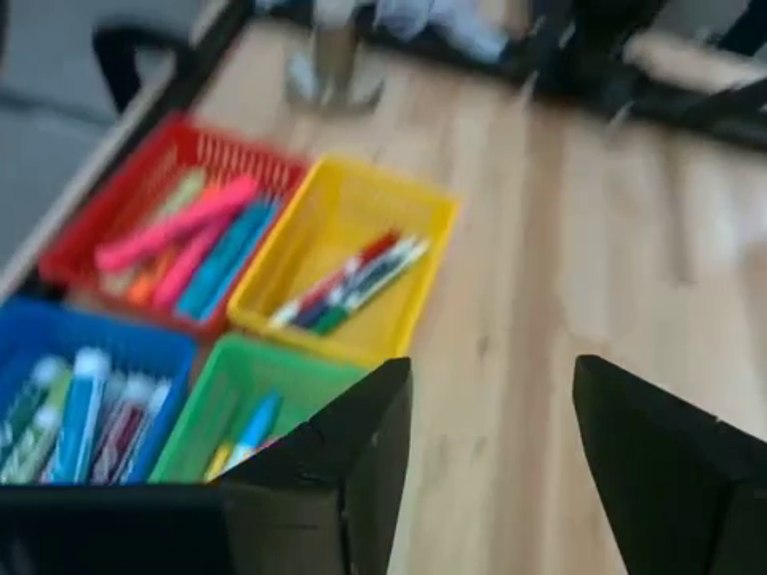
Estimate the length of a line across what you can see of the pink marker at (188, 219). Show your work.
True size ≈ 12.0 cm
Edge pixels: (96, 265), (258, 185)
Size in pixels = √((258 − 96)² + (265 − 185)²) = 181 px
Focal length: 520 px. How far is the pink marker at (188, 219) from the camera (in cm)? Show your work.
Depth = focal length × true size ÷ size in pixels = 520 × 12.0 ÷ 181 = 34.5 cm
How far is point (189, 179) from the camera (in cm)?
41.0
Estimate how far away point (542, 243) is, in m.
0.469
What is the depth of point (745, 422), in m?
0.411
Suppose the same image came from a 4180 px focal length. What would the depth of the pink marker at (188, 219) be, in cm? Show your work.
Depth = focal length × true size ÷ size in pixels = 4180 × 12.0 ÷ 181 = 277.1 cm
